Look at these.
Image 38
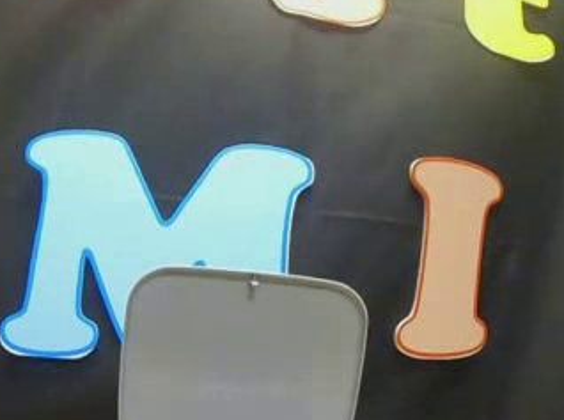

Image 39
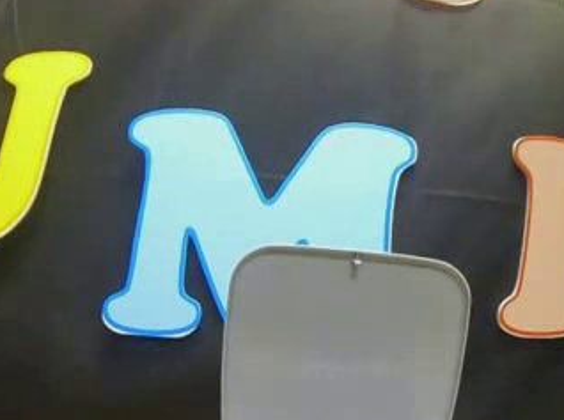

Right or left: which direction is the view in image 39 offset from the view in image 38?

left

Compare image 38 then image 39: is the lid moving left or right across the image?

right

